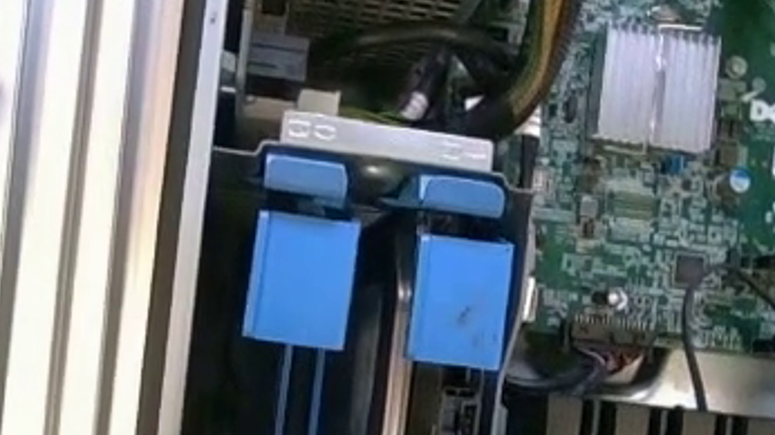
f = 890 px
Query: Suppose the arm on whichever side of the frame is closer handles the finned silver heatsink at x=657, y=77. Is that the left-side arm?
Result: no
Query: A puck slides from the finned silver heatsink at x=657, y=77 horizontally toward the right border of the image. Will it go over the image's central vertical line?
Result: no
